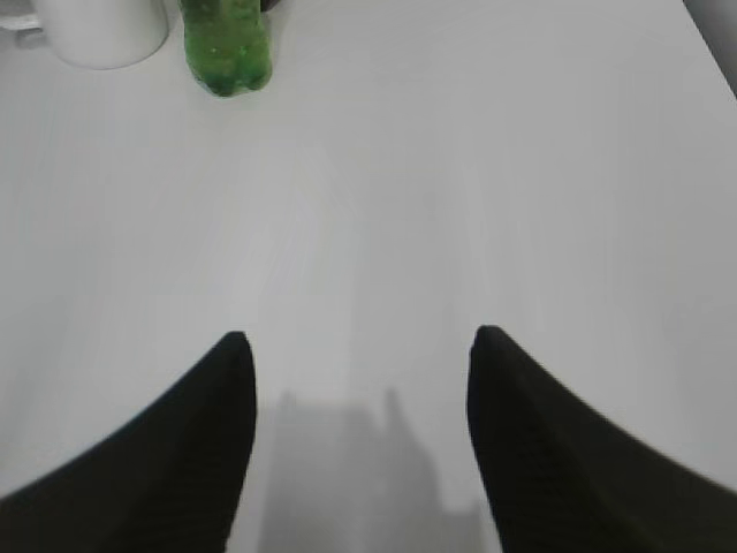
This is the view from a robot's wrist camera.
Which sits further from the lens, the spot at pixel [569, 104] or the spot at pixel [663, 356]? the spot at pixel [569, 104]
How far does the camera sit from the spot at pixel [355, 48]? 44.7 cm
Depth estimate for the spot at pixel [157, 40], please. 43.1 cm
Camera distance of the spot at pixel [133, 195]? 35.0 cm
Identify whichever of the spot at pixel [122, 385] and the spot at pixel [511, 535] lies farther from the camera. the spot at pixel [122, 385]
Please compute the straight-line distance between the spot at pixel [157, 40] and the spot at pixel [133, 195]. 15.0 cm
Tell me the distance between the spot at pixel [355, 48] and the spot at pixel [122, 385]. 30.2 cm
